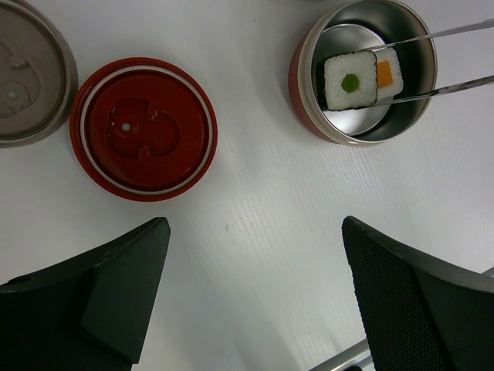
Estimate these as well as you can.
Prompt: Horizontally in the photo, is the path from the red lid @ (144, 129) to the grey lid @ (38, 69) to the right or to the left?
(1) left
(2) right
Response: 1

Prompt: Is the red lid @ (144, 129) narrower than a width of 0.08 metres?
(1) No
(2) Yes
Response: 1

Prompt: Measured from the grey lid @ (38, 69), is the red lid @ (144, 129) up or down in the camera frame?
(1) up
(2) down
Response: 2

